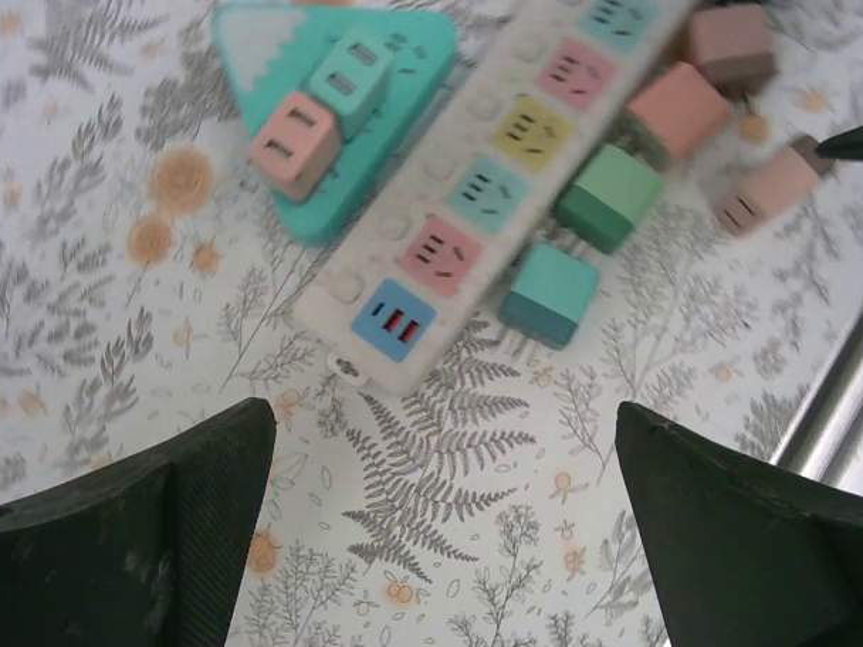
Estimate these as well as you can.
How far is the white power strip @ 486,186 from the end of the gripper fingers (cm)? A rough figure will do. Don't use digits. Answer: Eighteen centimetres
